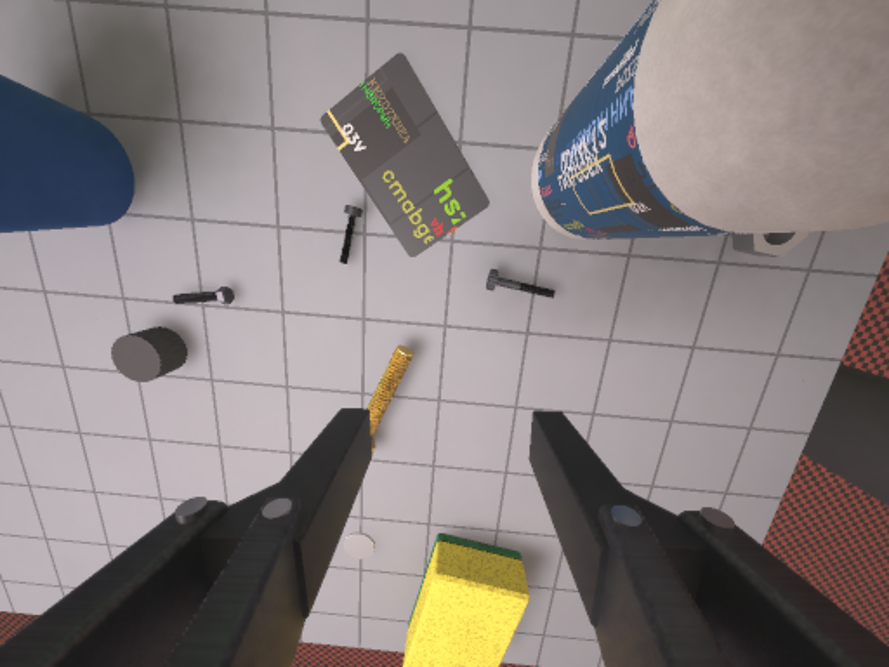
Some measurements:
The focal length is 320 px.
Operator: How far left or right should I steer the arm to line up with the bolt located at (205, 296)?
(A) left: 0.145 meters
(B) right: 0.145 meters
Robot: (A) left: 0.145 meters
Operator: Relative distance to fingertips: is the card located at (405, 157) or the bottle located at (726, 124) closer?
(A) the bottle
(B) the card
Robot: (A) the bottle
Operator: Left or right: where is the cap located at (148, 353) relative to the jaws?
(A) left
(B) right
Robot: (A) left
